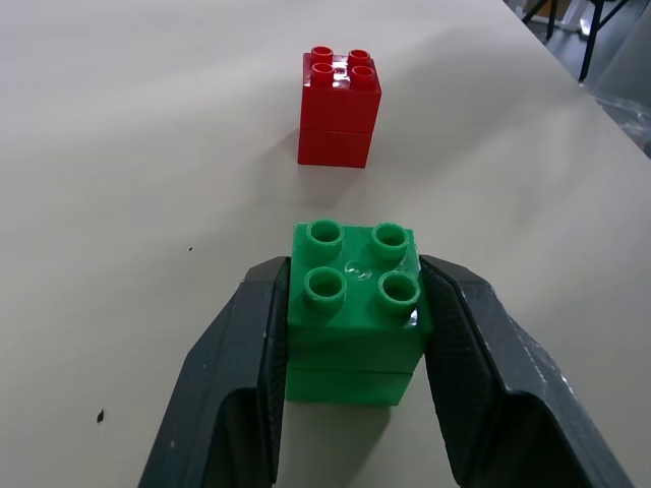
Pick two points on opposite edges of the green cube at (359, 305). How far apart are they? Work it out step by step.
Actual size ≈ 3.6 cm
Endpoints: (357, 370), (363, 227)
Size in the image = √((363 − 357)² + (370 − 227)²) = 143 px
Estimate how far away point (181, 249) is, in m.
0.144
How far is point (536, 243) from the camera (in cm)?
16.1
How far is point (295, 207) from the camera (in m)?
0.167
